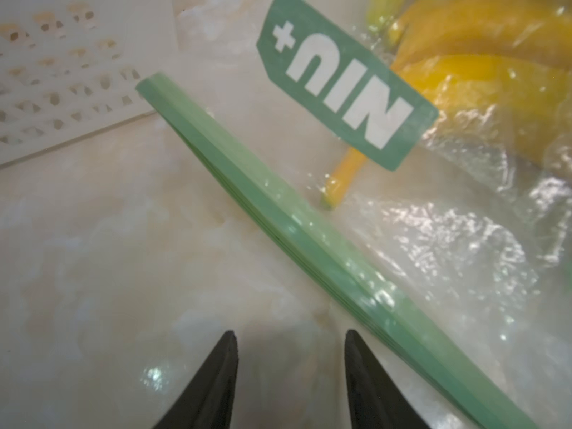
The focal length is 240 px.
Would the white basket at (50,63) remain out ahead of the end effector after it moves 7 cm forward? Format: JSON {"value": false}
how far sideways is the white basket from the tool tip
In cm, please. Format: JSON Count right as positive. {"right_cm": -9.0}
